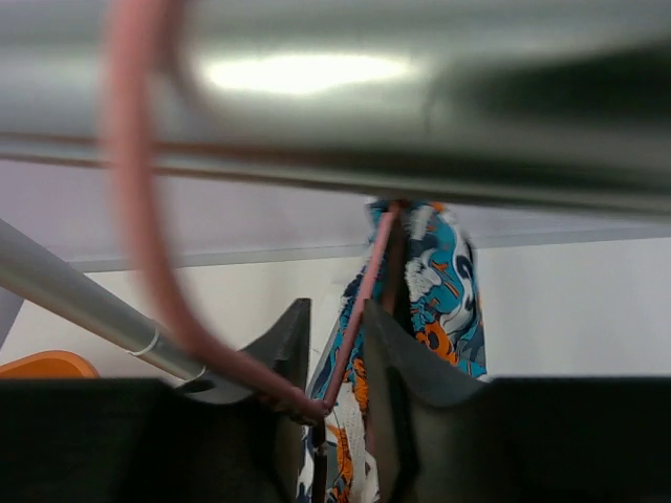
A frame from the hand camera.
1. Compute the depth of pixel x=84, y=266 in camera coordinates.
about 69.7cm
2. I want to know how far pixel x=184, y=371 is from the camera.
about 25.6cm
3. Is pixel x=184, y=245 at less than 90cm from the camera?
yes
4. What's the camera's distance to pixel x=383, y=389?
about 8.7cm
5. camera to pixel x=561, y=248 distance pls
about 54.1cm
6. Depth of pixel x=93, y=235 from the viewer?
about 63.2cm
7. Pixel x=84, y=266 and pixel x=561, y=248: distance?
about 74.8cm
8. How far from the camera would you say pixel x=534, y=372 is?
about 46.9cm
